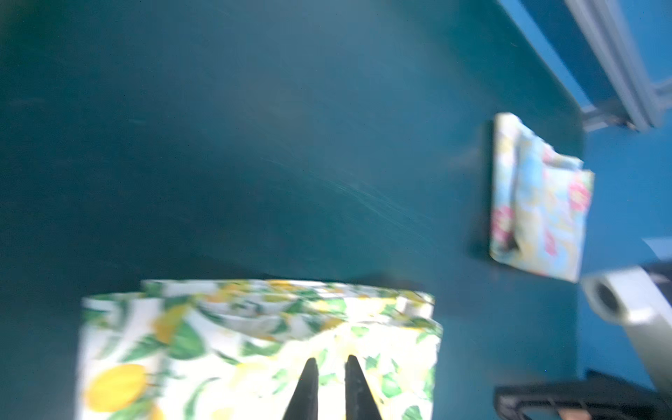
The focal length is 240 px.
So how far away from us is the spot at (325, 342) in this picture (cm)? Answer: around 15.5 cm
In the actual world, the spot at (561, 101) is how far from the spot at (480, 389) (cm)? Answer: around 48.3 cm
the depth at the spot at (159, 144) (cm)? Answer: around 13.6 cm
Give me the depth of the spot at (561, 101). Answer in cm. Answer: around 43.0 cm
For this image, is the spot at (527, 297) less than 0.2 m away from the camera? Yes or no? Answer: no
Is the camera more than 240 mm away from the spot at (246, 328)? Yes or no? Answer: no
